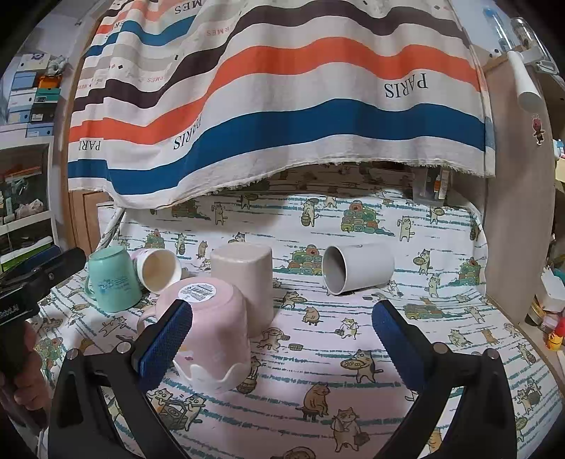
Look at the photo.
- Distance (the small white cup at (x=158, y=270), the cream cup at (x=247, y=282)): 8.5 in
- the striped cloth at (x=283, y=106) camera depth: 13.3 in
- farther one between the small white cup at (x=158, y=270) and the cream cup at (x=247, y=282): the small white cup
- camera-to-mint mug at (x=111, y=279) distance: 9.7 in
